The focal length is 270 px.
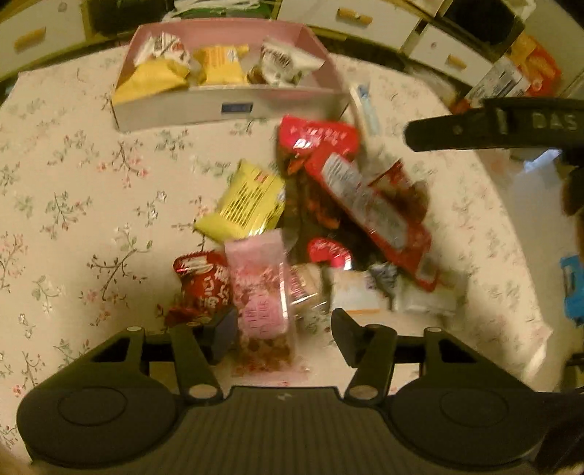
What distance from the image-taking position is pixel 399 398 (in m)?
0.054

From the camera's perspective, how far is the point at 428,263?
22.7 centimetres

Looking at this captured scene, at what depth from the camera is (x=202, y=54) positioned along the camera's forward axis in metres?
0.239

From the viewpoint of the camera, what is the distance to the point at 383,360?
0.234 ft

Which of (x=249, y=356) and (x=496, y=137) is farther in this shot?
(x=249, y=356)

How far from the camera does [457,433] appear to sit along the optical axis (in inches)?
1.54

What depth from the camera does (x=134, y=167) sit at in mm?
212

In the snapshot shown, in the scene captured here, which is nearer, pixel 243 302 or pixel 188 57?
pixel 243 302

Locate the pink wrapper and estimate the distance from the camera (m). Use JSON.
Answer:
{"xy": [261, 292], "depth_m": 0.167}

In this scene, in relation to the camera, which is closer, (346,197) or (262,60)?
(346,197)

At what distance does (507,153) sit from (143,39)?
1.286 m

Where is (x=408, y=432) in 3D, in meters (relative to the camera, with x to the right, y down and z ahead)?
(0.026, 0.038, 0.043)

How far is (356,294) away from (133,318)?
168mm

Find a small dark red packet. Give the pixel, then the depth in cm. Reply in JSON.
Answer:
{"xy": [203, 285], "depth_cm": 16.7}

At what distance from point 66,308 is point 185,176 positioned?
0.152 m

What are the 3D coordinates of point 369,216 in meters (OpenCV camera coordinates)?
(0.073, -0.028, 0.221)

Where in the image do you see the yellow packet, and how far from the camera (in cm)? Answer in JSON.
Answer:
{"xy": [246, 201], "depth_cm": 19.7}

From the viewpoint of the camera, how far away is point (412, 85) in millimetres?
405

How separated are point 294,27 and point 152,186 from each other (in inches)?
13.02

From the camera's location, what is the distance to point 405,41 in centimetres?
67.4
